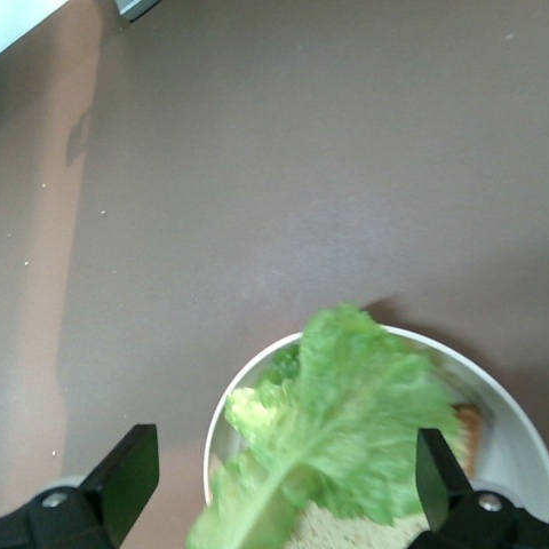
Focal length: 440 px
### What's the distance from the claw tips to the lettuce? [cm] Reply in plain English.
6.3 cm from the fingertips.

